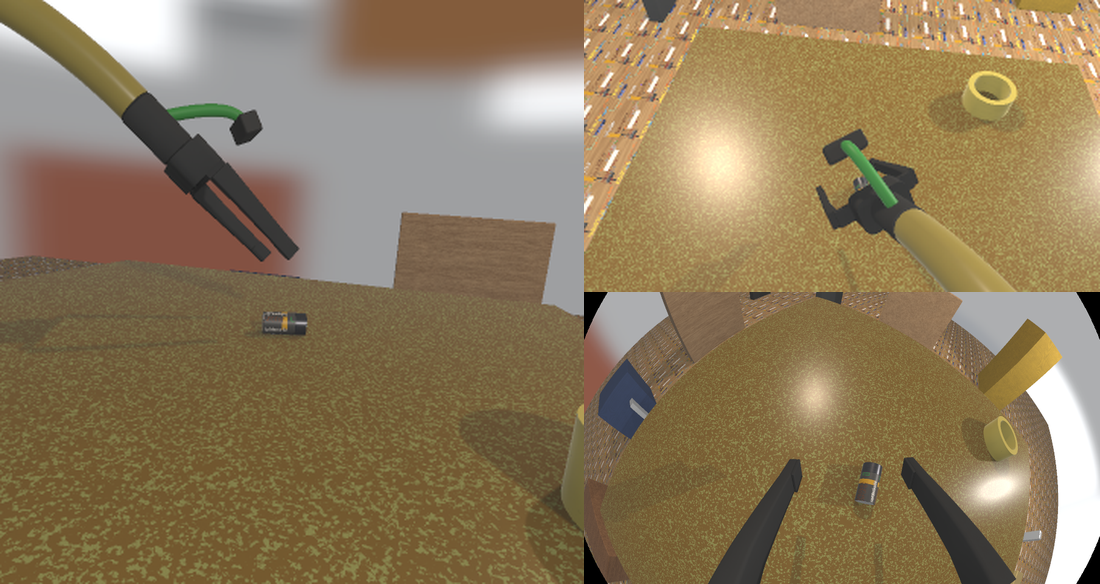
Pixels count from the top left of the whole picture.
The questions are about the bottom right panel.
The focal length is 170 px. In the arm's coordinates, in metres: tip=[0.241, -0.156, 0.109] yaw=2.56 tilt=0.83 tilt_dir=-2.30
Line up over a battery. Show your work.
Battery: at (868, 483)
Where the gripper would land if lowered straight down: (837, 483)
Error right in the image ≈ 0.035 m
Error up in the image ≈ -0.004 m
Image right, in the arm's axes = (cos(yaw), sin(yaw)) = (cos(2.56), sin(2.56)) = (-0.836, 0.549)
Image up, in the arm's axes = (-sin(yaw), cos(yaw)) = (-0.549, -0.836)
Move = error right · image right + error up · image up = 0.035 · (-0.836, 0.549) + (-0.004) · (-0.549, -0.836) = (-0.027, 0.023) m
Target = tip + move = (0.241, -0.156) + (-0.027, 0.023) = (0.214, -0.133) m
Distance to move = √((-0.027)² + 0.023²) = 0.035 m
Already lined up (within 0.02 m)? 0.035 ≥ 0.02, so no
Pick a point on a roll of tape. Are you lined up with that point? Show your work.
Roll of tape: at (998, 440)
Where the gripper would land if lowered straight down: (837, 483)
Error right in the image ≈ 0.345 m
Error up in the image ≈ 0.064 m
Image right, in the arm's axes = (cos(yaw), sin(yaw)) = (cos(2.56), sin(2.56)) = (-0.836, 0.549)
Image up, in the arm's axes = (-sin(yaw), cos(yaw)) = (-0.549, -0.836)
Move = error right · image right + error up · image up = 0.345 · (-0.836, 0.549) + 0.064 · (-0.549, -0.836) = (-0.324, 0.136) m
Target = tip + move = (0.241, -0.156) + (-0.324, 0.136) = (-0.083, -0.020) m
Distance to move = √((-0.324)² + 0.136²) = 0.351 m
Lined up (within 0.02 m)? 0.351 ≥ 0.02, so no
